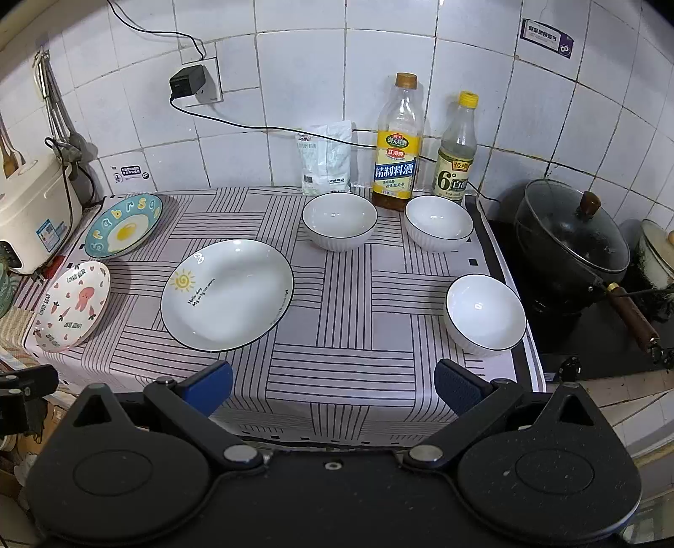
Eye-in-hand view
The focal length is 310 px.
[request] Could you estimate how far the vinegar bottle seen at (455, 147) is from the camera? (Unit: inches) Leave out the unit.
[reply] 18.1
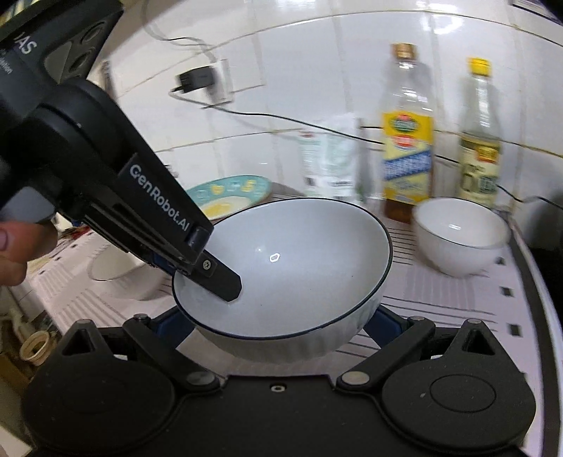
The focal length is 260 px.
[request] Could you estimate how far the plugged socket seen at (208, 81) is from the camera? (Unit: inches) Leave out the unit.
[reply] 16.4
